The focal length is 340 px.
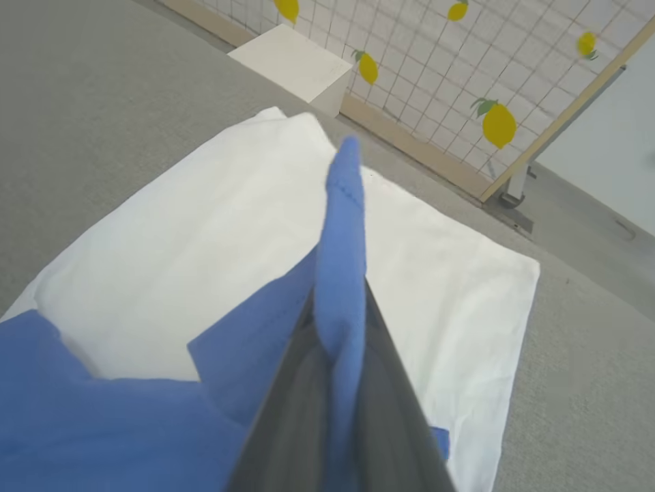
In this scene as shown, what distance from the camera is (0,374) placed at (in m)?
0.191

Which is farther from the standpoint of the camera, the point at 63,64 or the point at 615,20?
the point at 615,20

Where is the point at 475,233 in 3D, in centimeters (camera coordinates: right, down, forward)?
(15.3, -1.3, 34.5)

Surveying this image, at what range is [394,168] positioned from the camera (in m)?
0.372

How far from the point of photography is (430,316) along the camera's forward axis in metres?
0.280

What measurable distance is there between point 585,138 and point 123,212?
3.322 feet

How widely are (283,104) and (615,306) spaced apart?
1.410 ft

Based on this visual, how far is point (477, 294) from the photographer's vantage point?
30.4 cm

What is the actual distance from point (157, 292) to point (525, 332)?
30.8 cm

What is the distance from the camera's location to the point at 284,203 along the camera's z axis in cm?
30.1

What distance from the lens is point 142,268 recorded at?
0.245 meters

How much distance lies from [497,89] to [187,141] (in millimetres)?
671

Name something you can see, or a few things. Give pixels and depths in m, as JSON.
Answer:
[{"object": "grey floor strip", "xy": [642, 252], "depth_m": 0.996}, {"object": "small white box", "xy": [293, 61], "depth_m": 0.797}]

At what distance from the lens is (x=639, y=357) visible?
1.070ft

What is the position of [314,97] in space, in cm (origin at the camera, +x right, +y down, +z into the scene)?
(-2.7, -33.2, 75.2)

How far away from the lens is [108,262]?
0.241m

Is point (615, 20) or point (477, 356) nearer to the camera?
point (477, 356)

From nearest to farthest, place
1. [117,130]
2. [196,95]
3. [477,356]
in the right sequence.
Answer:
[477,356] < [117,130] < [196,95]
